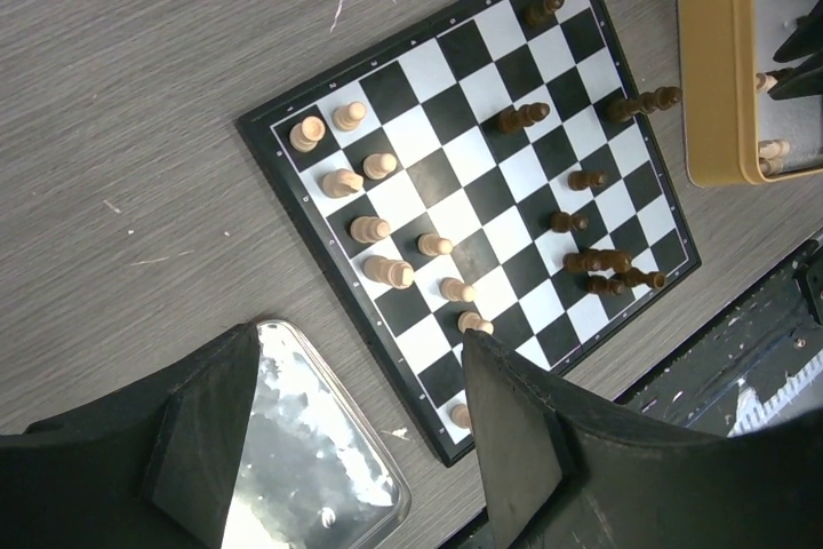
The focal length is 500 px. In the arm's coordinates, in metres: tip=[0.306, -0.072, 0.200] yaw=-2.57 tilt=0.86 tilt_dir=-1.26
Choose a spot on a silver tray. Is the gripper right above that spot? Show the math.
Silver tray: at (321, 496)
Where the gripper would land: (278, 290)
Offset right in the picture: about 0.030 m
Offset up in the picture: about -0.147 m
Picture right, in the arm's axes = (cos(yaw), sin(yaw)) = (cos(-2.57), sin(-2.57)) = (-0.841, -0.541)
Picture up, in the arm's axes = (-sin(yaw), cos(yaw)) = (0.541, -0.841)
Move = offset right * picture right + offset up * picture up = 0.030 * (-0.841, -0.541) + (-0.147) * (0.541, -0.841) = (-0.105, 0.107) m
New position = tip + move = (0.306, -0.072) + (-0.105, 0.107) = (0.201, 0.035) m
Distance to move = sqrt((-0.105)^2 + 0.107^2) = 0.150 m
Lined up (within 0.02 m)? 0.150 >= 0.02, so no
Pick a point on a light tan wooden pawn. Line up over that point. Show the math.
Light tan wooden pawn: at (308, 132)
Where the gripper would land: (278, 290)
Offset right in the picture: about 0.011 m
Offset up in the picture: about 0.093 m
Picture right, in the arm's axes = (cos(yaw), sin(yaw)) = (cos(-2.57), sin(-2.57)) = (-0.841, -0.541)
Picture up, in the arm's axes = (-sin(yaw), cos(yaw)) = (0.541, -0.841)
Move = offset right * picture right + offset up * picture up = 0.011 * (-0.841, -0.541) + 0.093 * (0.541, -0.841) = (0.041, -0.084) m
New position = tip + move = (0.306, -0.072) + (0.041, -0.084) = (0.347, -0.156) m
Distance to move = sqrt(0.041^2 + (-0.084)^2) = 0.093 m
Lined up already (within 0.02 m)? 0.093 >= 0.02, so no
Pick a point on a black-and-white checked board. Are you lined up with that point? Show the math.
Black-and-white checked board: at (476, 189)
Where the gripper would land: (278, 290)
Offset right in the picture: about 0.136 m
Offset up in the picture: about 0.069 m
Picture right, in the arm's axes = (cos(yaw), sin(yaw)) = (cos(-2.57), sin(-2.57)) = (-0.841, -0.541)
Picture up, in the arm's axes = (-sin(yaw), cos(yaw)) = (0.541, -0.841)
Move = offset right * picture right + offset up * picture up = 0.136 * (-0.841, -0.541) + 0.069 * (0.541, -0.841) = (-0.077, -0.132) m
New position = tip + move = (0.306, -0.072) + (-0.077, -0.132) = (0.229, -0.204) m
Distance to move = sqrt((-0.077)^2 + (-0.132)^2) = 0.153 m
Lined up (within 0.02 m)? 0.153 >= 0.02, so no
